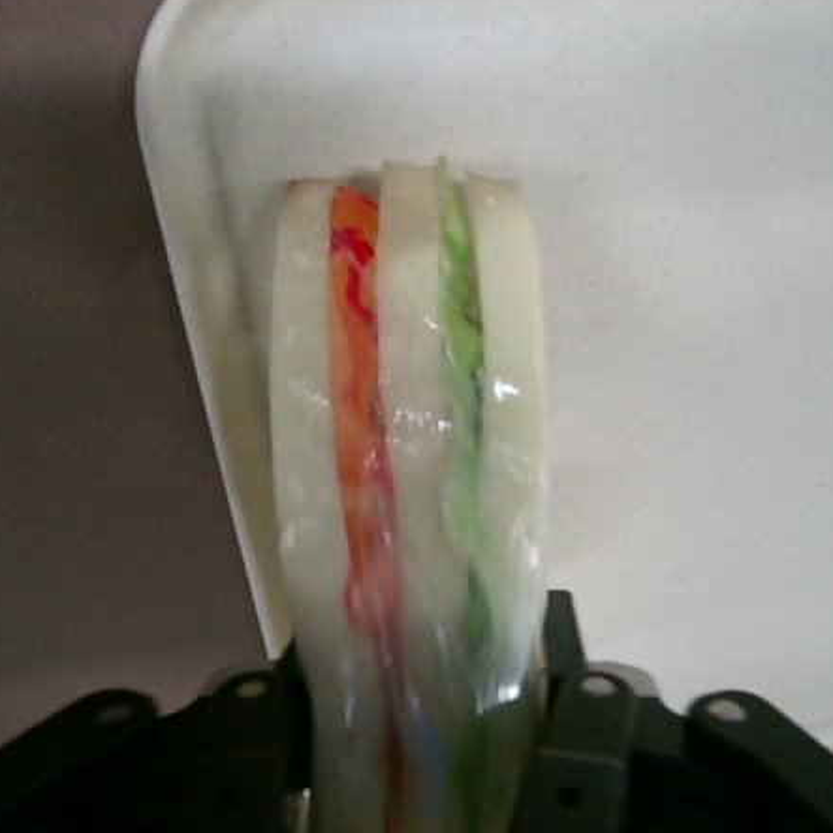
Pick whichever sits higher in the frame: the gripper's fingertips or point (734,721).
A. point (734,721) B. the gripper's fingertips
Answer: B
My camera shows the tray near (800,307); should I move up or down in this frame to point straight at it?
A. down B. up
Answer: B
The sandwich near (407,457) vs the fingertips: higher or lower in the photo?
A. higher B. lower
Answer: A
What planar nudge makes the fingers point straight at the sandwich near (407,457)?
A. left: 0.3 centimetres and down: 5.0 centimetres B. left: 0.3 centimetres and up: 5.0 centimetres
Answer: B
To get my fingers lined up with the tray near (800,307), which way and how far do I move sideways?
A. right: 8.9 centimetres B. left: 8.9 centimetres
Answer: A
